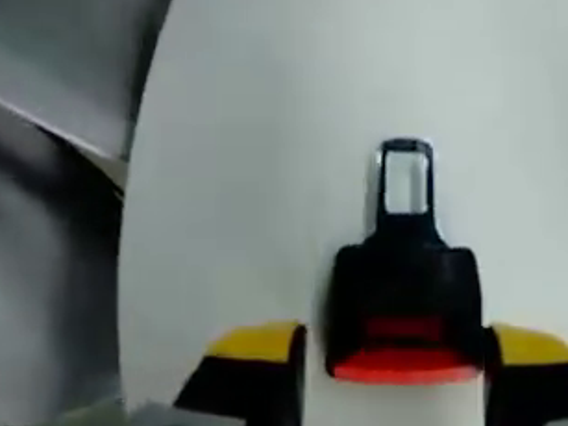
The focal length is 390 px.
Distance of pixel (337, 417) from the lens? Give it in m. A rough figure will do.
approximately 0.13 m
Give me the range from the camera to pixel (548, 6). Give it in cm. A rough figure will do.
approximately 15 cm
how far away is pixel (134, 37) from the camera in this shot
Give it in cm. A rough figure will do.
approximately 21 cm
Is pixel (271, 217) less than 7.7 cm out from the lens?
no
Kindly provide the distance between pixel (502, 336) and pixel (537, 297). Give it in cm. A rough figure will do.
approximately 5 cm
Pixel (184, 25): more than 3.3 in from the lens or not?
yes
